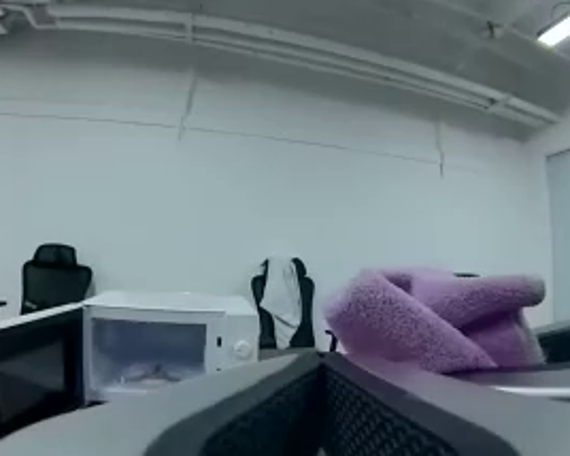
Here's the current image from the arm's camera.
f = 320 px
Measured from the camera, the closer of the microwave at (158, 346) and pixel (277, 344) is the microwave at (158, 346).
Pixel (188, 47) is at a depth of 2.61 m.
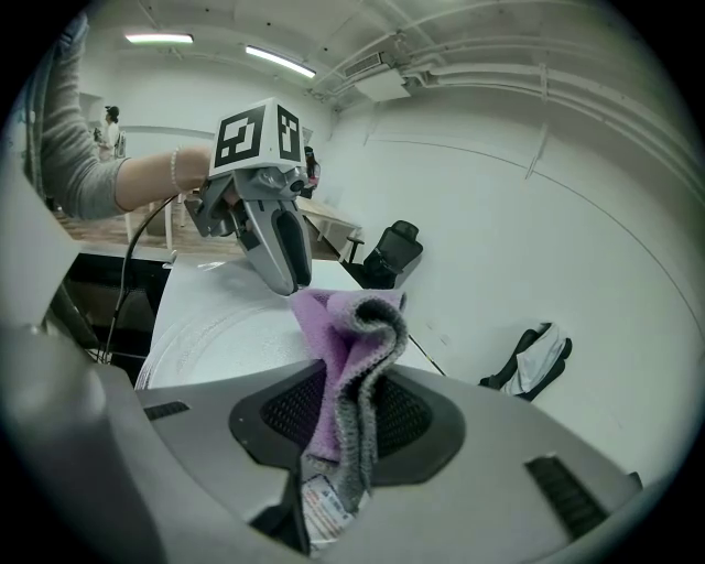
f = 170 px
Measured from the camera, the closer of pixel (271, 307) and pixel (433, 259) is pixel (271, 307).
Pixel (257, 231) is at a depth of 0.14 m.
